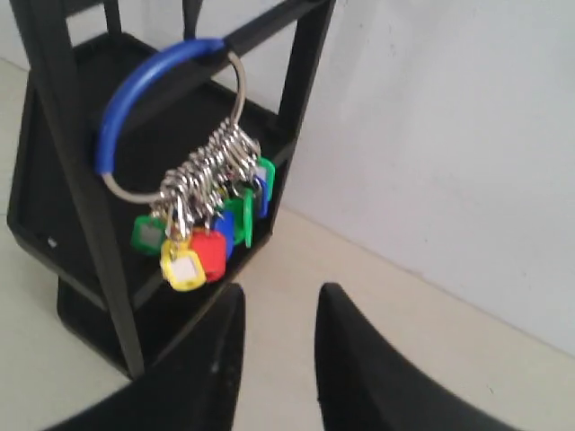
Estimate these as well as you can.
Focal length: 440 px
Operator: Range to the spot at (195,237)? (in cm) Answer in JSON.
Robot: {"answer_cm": 28.3}
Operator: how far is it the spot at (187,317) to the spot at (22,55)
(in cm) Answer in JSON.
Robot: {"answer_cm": 48.3}
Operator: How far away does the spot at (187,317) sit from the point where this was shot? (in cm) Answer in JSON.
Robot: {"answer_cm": 45.0}
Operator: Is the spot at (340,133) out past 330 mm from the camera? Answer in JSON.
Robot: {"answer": true}
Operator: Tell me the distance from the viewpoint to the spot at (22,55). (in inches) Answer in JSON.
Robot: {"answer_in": 25.8}
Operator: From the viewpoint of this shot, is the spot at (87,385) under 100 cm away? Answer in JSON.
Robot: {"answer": true}
